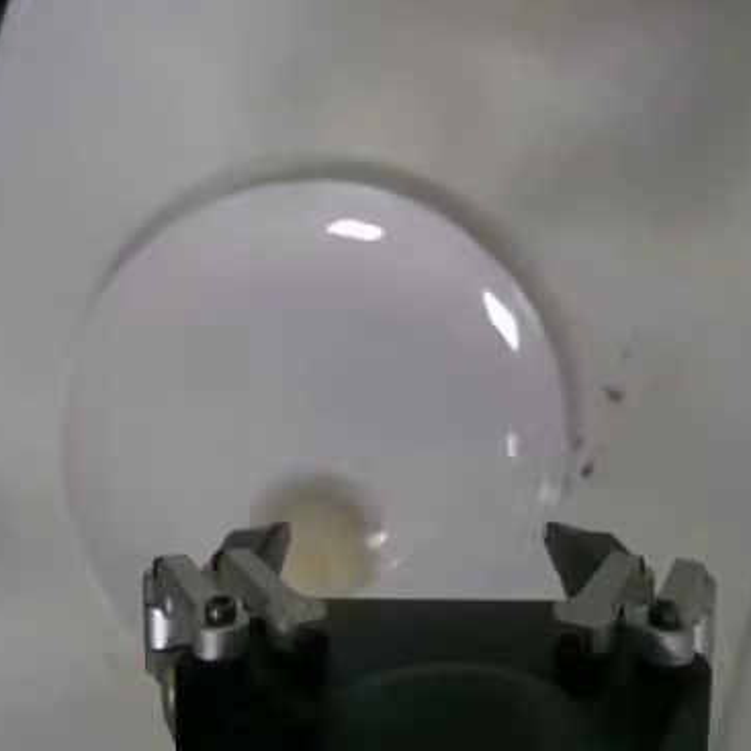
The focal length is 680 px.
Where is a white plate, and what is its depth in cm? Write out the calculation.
Position in the image: (314, 355)
Opposite edges: (69, 410), (559, 381)
Size in pixels = sqrt((559 - 69)^2 + (410 - 381)^2) = 491 px
Real size: about 29.8 cm
Distance = focal length * real size / size in pixels = 680 * 29.8 / 491 = 41.3 cm
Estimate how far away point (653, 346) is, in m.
0.468
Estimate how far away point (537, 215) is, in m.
0.453
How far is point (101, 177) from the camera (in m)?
0.413
